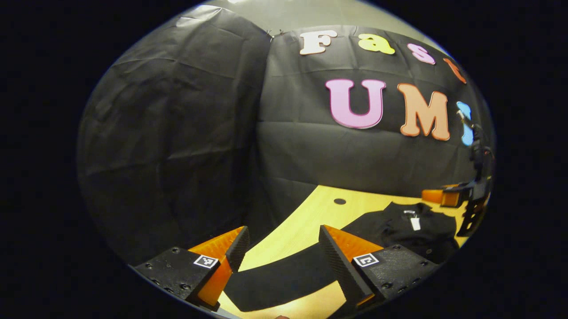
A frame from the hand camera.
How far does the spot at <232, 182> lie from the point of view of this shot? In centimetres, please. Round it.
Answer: 61 cm
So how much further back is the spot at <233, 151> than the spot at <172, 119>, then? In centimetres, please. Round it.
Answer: 29 cm
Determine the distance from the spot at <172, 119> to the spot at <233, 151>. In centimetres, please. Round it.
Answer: 33 cm
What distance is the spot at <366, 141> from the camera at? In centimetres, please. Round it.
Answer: 57 cm
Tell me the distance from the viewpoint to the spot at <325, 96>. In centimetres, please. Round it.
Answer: 63 cm
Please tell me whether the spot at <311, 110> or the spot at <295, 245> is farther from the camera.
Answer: The spot at <311, 110>
